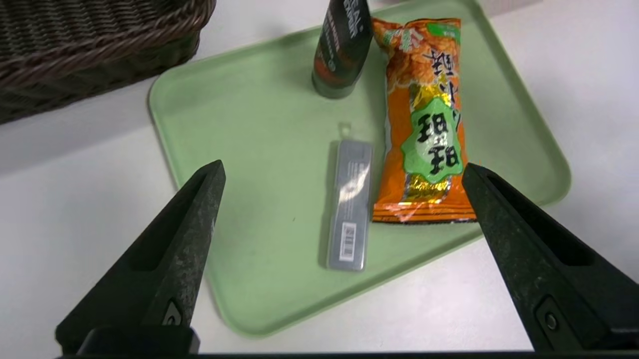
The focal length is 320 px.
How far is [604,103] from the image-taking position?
1.238 feet

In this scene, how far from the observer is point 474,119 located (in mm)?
353

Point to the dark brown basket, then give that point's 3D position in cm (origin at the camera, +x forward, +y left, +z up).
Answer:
[99,59], at (22.6, 15.6, 8.7)

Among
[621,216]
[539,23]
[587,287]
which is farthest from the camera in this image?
[539,23]

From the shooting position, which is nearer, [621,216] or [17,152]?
[17,152]

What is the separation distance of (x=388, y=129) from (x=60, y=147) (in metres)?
0.32

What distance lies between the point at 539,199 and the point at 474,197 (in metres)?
0.29

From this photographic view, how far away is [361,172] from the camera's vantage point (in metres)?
0.31

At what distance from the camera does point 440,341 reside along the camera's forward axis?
29.9 centimetres

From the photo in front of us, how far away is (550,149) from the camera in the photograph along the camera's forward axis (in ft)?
1.16

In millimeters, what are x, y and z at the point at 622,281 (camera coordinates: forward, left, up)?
(71, -67, -22)

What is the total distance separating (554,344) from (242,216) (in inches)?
10.32

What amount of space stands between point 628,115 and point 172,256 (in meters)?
0.51

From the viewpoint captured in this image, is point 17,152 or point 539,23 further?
point 539,23

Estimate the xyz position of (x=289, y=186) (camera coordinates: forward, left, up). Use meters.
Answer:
(0.315, 0.029, -0.005)

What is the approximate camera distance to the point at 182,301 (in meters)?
0.08

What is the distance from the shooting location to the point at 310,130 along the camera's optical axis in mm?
330

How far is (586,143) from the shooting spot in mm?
363
